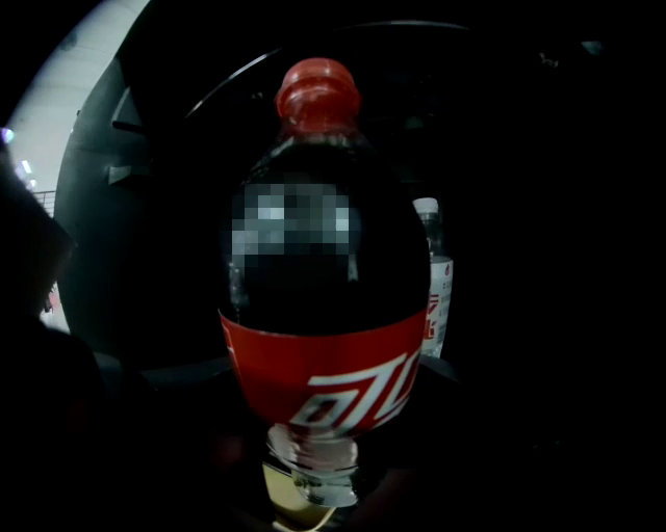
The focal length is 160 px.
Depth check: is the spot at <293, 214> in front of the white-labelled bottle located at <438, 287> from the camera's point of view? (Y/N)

Y.

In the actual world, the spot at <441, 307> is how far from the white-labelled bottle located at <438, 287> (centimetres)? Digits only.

2.6

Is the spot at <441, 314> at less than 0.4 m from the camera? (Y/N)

Y.

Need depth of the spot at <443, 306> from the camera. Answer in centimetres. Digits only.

16.1

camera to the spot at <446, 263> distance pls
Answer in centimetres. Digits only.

15.9

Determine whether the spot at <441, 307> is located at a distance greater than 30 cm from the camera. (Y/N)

N.

